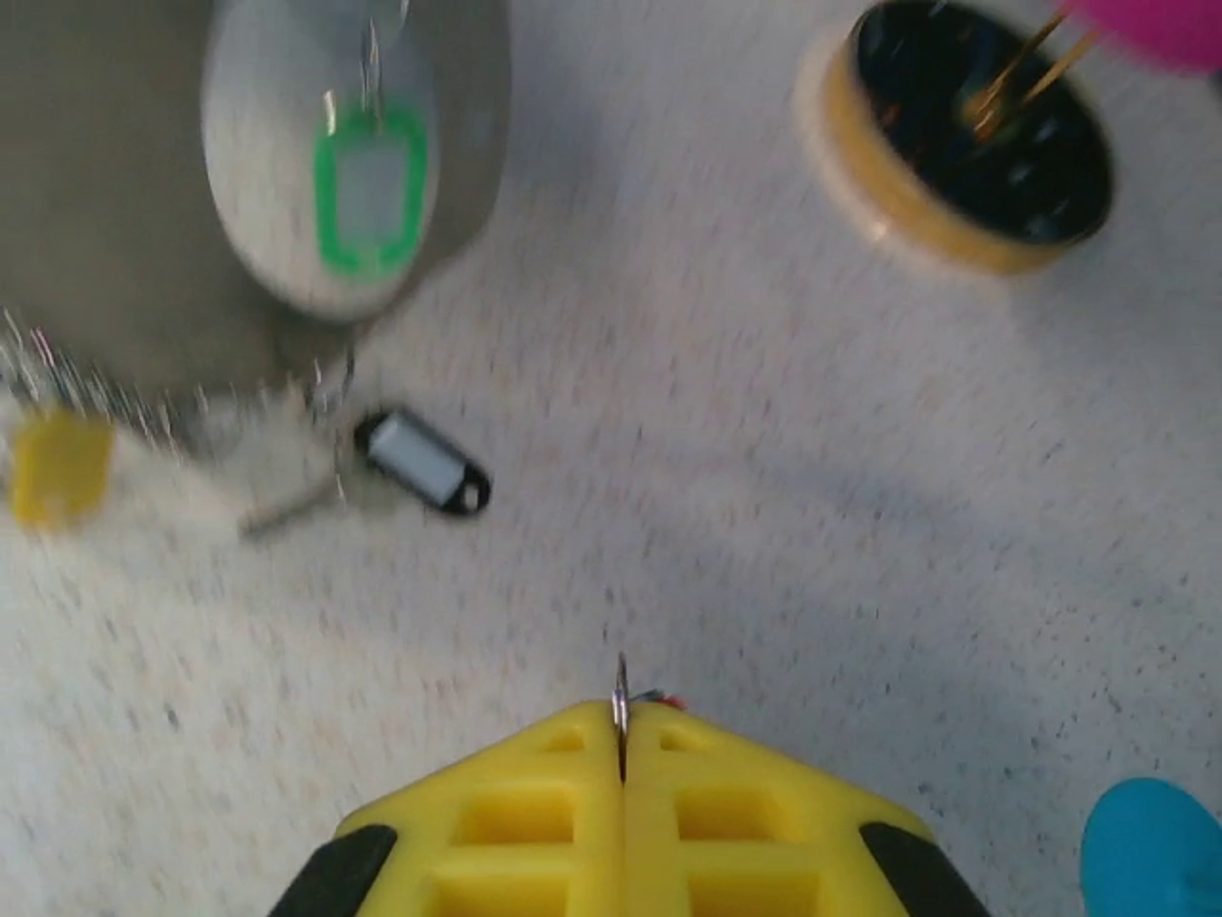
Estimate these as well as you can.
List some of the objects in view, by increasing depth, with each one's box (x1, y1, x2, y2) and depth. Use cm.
yellow key tag: [10, 409, 115, 531], 20.2 cm
blue plastic object: [1081, 778, 1222, 917], 27.1 cm

